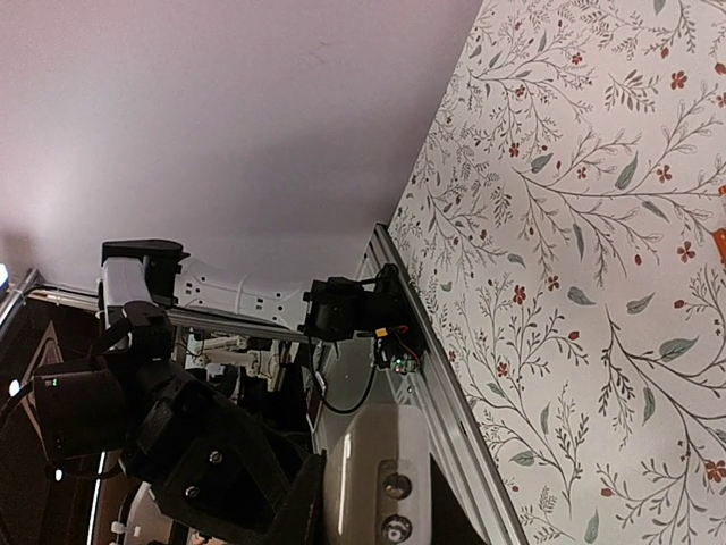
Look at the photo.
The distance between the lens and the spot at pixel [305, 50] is 544 millimetres.
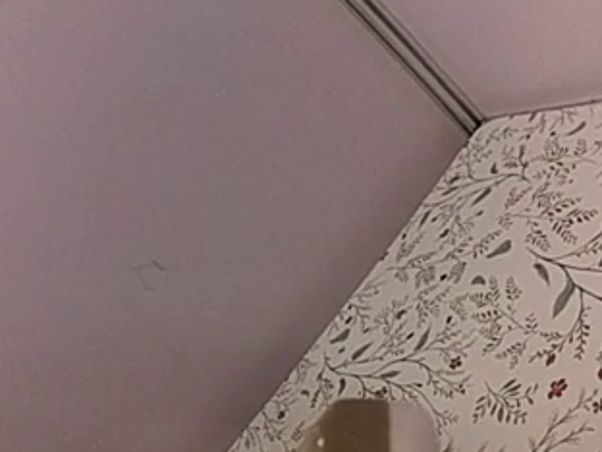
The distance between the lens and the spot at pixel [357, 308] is 786 millimetres.
